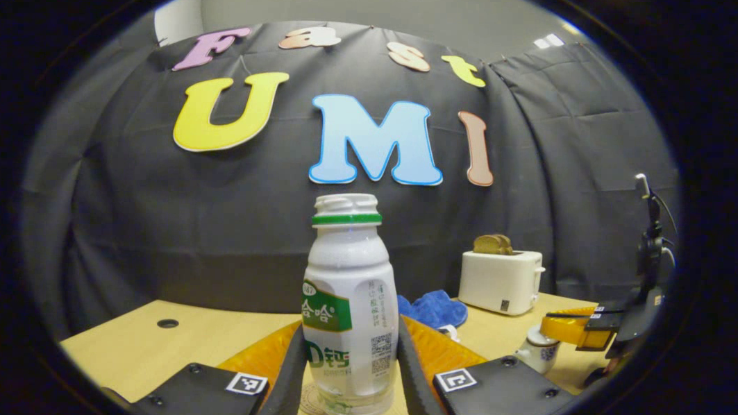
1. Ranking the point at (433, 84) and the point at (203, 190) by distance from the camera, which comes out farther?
point at (433, 84)
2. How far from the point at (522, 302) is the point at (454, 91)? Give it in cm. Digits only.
90.2
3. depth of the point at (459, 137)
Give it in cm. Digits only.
72.2
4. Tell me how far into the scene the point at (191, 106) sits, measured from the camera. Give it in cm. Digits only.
44.8
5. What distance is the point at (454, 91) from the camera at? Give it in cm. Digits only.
77.7
